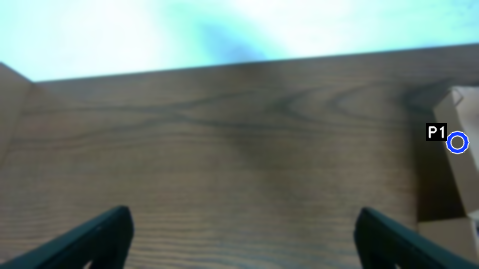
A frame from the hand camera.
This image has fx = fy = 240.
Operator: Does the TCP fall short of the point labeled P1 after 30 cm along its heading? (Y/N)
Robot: N
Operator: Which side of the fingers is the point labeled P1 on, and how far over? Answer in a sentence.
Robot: My estimate is 23.5 cm to the right.
